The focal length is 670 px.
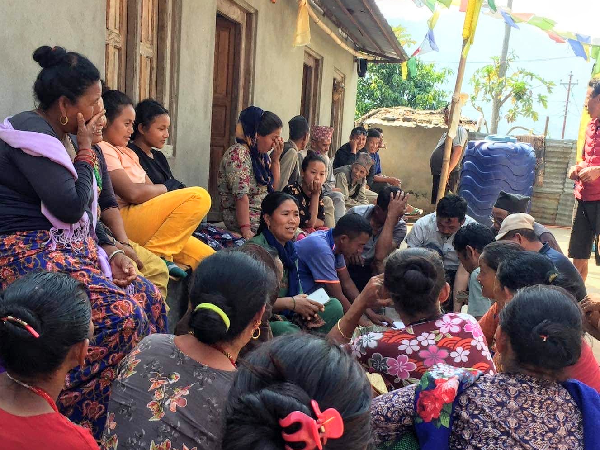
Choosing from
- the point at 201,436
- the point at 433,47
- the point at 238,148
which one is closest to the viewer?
the point at 201,436

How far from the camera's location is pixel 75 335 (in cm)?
154

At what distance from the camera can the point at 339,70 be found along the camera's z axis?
12.5m

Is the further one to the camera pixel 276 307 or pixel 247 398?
pixel 276 307

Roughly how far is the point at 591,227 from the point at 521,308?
4.53 metres

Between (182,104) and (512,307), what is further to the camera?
(182,104)

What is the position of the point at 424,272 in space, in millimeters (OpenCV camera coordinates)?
(448, 174, 2410)

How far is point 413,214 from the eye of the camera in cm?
1091

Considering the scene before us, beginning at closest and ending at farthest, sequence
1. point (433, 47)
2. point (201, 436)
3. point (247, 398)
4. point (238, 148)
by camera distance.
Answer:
point (247, 398)
point (201, 436)
point (238, 148)
point (433, 47)

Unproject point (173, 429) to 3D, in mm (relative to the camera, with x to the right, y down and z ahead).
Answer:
(-307, 497, 1595)

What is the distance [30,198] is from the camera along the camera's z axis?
275cm

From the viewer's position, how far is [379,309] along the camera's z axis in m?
3.77

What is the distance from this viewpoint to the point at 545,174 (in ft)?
54.6

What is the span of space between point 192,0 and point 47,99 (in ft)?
9.80

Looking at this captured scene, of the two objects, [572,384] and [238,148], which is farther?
[238,148]

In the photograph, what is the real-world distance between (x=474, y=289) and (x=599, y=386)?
1.71 m

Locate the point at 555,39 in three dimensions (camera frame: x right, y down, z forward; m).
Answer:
(4.20, -3.05, 11.32)

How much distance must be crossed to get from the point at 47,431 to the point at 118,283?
1.68 meters

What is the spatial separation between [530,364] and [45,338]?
1244 mm

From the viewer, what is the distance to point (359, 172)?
28.0 ft

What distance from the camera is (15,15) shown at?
10.7 feet

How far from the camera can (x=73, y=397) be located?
2.55 metres

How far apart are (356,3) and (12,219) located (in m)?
6.89
